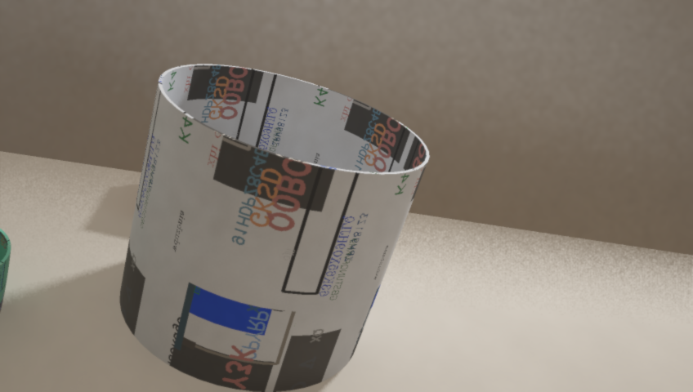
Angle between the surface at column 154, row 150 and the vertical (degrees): 0 deg
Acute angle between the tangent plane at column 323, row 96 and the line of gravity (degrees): 0 deg
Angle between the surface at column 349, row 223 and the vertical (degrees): 0 deg
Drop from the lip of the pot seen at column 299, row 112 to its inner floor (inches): 6 inches
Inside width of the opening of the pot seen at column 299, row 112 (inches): 7 inches
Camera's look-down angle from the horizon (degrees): 22 deg
